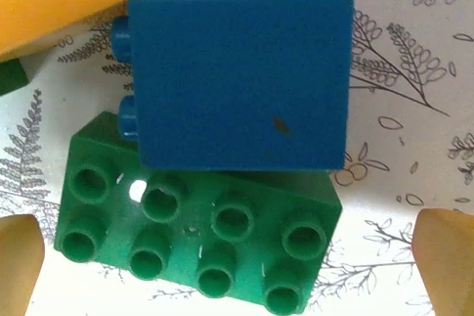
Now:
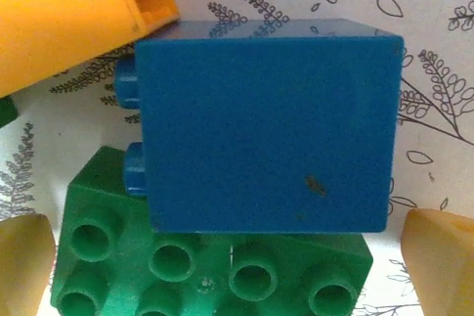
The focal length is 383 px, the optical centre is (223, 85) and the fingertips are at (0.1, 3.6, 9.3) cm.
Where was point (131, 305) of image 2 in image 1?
[125, 248]
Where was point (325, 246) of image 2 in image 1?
[297, 194]
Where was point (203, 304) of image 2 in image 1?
[190, 249]
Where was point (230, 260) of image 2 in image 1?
[212, 206]
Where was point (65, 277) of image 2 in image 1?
[68, 220]
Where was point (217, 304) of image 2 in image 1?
[202, 249]
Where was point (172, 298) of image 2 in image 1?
[162, 242]
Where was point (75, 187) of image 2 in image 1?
[77, 139]
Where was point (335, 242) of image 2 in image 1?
[307, 190]
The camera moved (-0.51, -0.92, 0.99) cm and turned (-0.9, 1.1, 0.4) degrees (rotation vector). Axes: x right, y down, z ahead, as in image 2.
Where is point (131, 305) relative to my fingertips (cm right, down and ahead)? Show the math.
In image 1: (125, 248)
Lens distortion: small
Corrected for the turn = (125, 248) rotated by (0.9, -1.1, -0.4) degrees = (119, 242)
Disparity in y = 242 - 305 = -63 px
Pixels from centre = 242 - 85 = 157 px
Depth = (focal length * move down - pixels from centre * move ahead) / disparity = (383 * (-0.92) - 157 * 0.99) / (-63) = (-352.36 - 155.43) / (-63) = -507.79 / (-63) = 8.1 cm
Right of the camera = (x - centre x) * depth / focal length = (131 - 223) * 8.1 / 383 = -1.9 cm
Down from the camera = (y - centre y) * depth / focal length = (305 - 85) * 8.1 / 383 = 4.7 cm
From the fingertips = (right, down, depth) - fingertips = (-1.9, 4.7, 8.1) - (0.1, 3.6, 9.3) = (-2.0, 1.1, -1.2) cm
Is that point where the fingertips would close? maybe
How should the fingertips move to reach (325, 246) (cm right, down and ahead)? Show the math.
In image 1: (297, 194)
Lens distortion: small
Corrected for the turn = (297, 194) rotated by (0.9, -1.1, -0.4) degrees = (290, 187)
Disparity in y = 187 - 246 = -59 px
Pixels from centre = 187 - 85 = 102 px
Depth = (focal length * move down - pixels from centre * move ahead) / disparity = (383 * (-0.92) - 102 * 0.99) / (-59) = (-352.36 - 100.98) / (-59) = -453.34 / (-59) = 7.7 cm
Right of the camera = (x - centre x) * depth / focal length = (325 - 223) * 7.7 / 383 = 2.1 cm
Down from the camera = (y - centre y) * depth / focal length = (246 - 85) * 7.7 / 383 = 3.2 cm
From the fingertips = (right, down, depth) - fingertips = (2.1, 3.2, 7.7) - (0.1, 3.6, 9.3) = (2.0, -0.4, -1.6) cm
Is that point where the fingertips would close? yes
